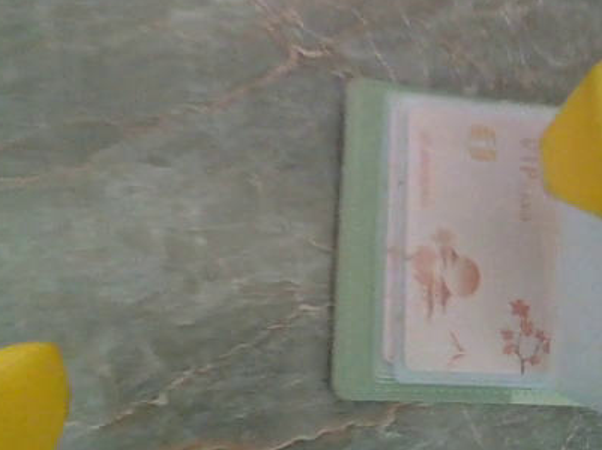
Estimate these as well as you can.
sideways move needed to align with the printed card near (472, 245) in millimeters?

Right by 39 millimetres

How far away along the pointing direction is the printed card near (472, 245) from the gripper fingertips in millimeters?

90 millimetres

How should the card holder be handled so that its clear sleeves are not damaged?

Grip the cover gently, without creasing.

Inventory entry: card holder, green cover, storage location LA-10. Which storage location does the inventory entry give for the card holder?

The inventory entry gives the storage location as LA-10.

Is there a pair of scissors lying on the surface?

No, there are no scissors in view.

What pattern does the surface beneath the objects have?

The surface has a marble-like pattern with pale, brownish veins.

